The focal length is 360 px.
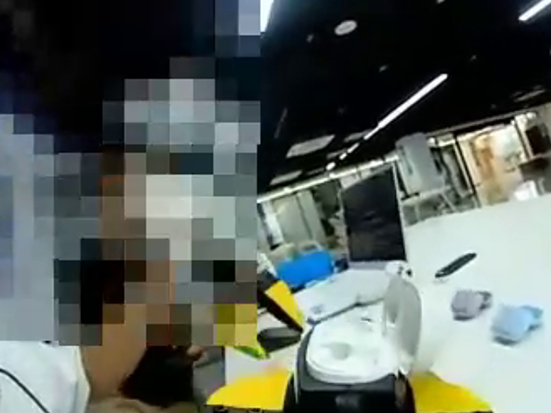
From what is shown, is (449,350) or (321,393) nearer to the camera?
(321,393)

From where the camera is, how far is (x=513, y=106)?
4.161 metres

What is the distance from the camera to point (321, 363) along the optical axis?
0.297 feet

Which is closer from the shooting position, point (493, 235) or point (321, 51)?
point (493, 235)

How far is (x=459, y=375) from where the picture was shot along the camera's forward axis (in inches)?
11.18

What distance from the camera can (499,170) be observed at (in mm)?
4256

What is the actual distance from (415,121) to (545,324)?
4.967m

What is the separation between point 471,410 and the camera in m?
0.070

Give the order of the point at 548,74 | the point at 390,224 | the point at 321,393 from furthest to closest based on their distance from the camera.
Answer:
the point at 548,74
the point at 390,224
the point at 321,393

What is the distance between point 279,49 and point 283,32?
0.800 feet

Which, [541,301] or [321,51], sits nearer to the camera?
[541,301]

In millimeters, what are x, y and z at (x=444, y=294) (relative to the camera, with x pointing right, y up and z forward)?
(278, -151, 534)

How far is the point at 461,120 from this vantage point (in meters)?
4.472

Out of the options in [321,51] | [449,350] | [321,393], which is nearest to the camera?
[321,393]

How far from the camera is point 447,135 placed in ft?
15.021

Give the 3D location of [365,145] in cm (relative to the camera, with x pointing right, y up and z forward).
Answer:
(130.4, 90.9, 505.8)

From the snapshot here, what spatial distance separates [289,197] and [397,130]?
1858 mm

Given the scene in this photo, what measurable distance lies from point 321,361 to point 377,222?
2.596 ft

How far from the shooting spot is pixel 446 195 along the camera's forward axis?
4.614 meters

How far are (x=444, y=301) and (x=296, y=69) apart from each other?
135.16 inches

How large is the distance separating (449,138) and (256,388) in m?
5.216

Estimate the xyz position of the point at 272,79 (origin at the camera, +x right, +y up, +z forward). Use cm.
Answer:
(-6.6, 134.5, 363.8)

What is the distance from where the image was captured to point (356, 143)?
16.641 feet
